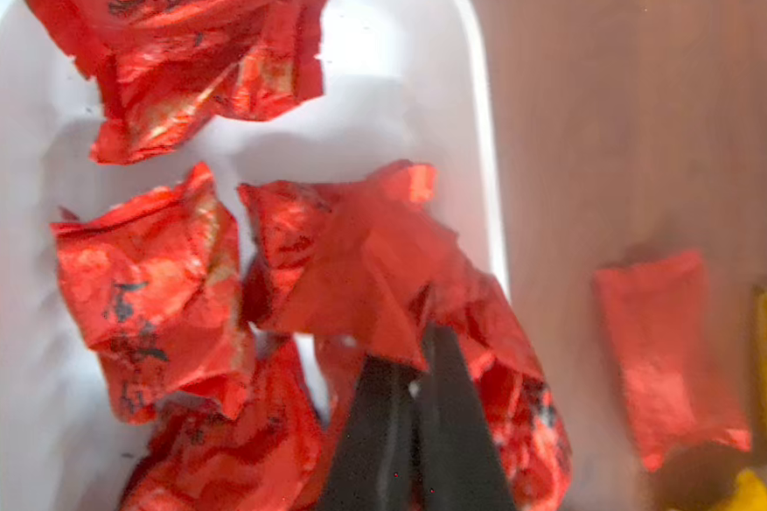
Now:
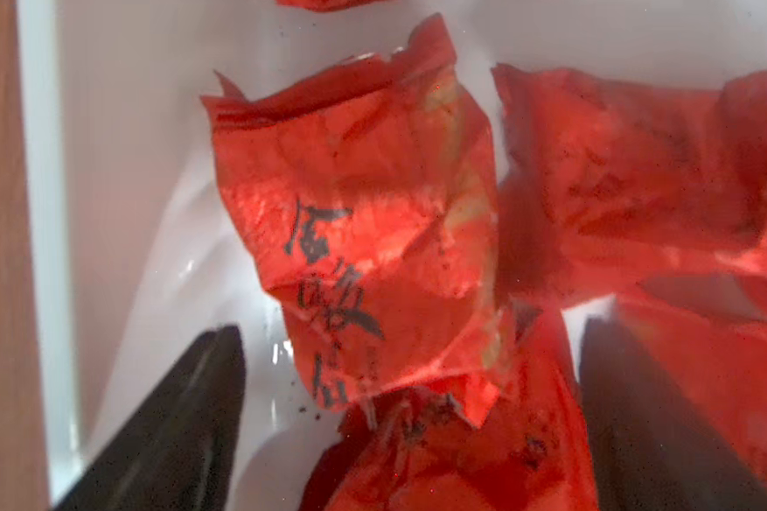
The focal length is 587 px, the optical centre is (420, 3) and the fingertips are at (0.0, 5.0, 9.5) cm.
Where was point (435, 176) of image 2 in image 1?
[201, 255]
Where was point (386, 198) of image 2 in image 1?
[170, 272]
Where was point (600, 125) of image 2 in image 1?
[295, 209]
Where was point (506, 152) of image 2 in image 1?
[246, 235]
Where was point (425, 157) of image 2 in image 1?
[195, 245]
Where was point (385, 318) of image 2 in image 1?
[169, 348]
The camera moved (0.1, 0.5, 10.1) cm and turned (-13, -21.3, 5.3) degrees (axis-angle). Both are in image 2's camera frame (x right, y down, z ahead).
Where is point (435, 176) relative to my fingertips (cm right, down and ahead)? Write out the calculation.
Same point in image 1: (201, 255)
Lens distortion: small, but non-square pixels can throw off triangulation
Estimated depth ≈ 11.6 cm
Right of the camera ≈ 0.3 cm
Down from the camera ≈ 3.2 cm
From the fingertips = (right, down, depth) − fingertips = (0.3, 3.2, 11.6) − (0.0, 5.0, 9.5) = (0.3, -1.8, 2.1) cm
Would the fingertips close on that exact spot? no
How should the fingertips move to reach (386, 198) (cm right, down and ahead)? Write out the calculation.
Same point in image 1: (170, 272)
Lens distortion: small, but non-square pixels can throw off triangulation
Estimated depth ≈ 11.6 cm
Right of the camera ≈ -0.7 cm
Down from the camera ≈ 3.6 cm
From the fingertips = (right, down, depth) − fingertips = (-0.7, 3.6, 11.6) − (0.0, 5.0, 9.5) = (-0.7, -1.4, 2.1) cm
Would the fingertips close on that exact spot? no
